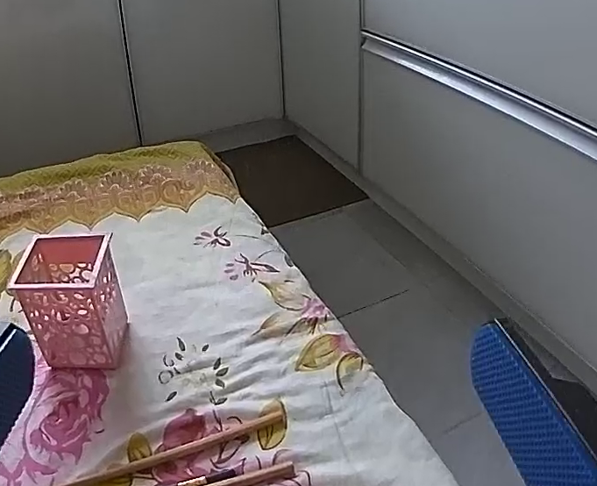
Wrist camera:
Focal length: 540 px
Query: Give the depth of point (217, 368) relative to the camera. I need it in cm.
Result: about 45.4 centimeters
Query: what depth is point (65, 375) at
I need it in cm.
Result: about 44.4 centimeters
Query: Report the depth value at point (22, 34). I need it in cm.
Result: about 103.5 centimeters
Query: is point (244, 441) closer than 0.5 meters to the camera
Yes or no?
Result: yes
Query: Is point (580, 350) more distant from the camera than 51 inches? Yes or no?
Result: no
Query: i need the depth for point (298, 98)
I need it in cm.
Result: about 135.9 centimeters
